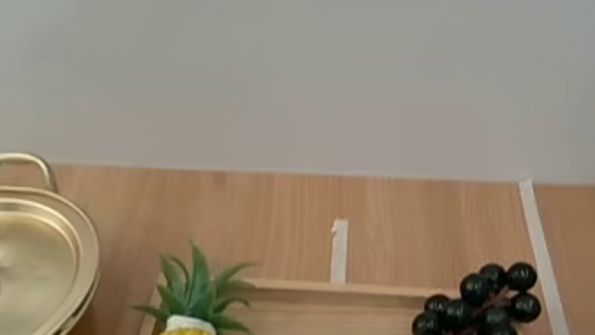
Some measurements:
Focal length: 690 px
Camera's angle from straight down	51 degrees
